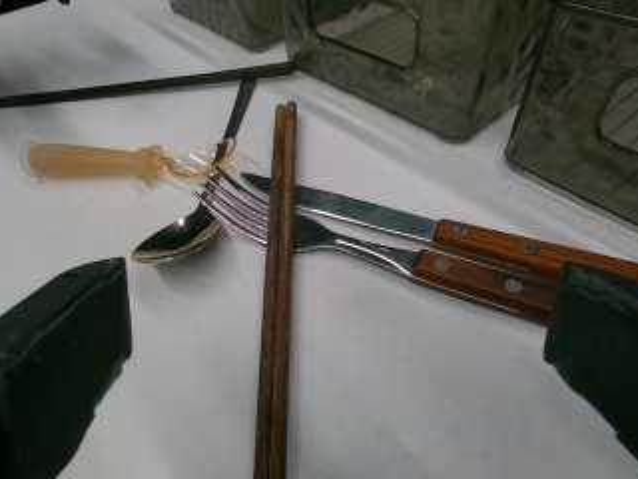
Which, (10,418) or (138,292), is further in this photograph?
(138,292)

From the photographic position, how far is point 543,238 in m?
0.190

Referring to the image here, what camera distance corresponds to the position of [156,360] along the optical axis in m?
0.163

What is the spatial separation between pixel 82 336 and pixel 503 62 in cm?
22.4

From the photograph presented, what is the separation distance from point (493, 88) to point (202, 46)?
236mm

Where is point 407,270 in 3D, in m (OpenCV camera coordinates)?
(0.036, 0.013, 0.178)

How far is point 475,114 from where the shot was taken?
22.8cm

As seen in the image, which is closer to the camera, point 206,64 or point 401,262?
point 401,262

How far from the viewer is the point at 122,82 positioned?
318mm

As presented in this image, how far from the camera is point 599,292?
0.248ft

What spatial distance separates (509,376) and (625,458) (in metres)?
0.036

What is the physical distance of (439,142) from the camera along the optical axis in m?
0.239

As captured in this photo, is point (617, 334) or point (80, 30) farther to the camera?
point (80, 30)

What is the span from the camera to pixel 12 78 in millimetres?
340

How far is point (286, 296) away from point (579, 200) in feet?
0.454

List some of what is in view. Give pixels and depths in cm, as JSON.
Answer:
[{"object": "brown chopsticks", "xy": [276, 290], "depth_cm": 17.6}]

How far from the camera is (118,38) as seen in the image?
375 mm

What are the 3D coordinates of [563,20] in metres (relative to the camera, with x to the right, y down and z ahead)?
(0.091, -0.082, 0.167)
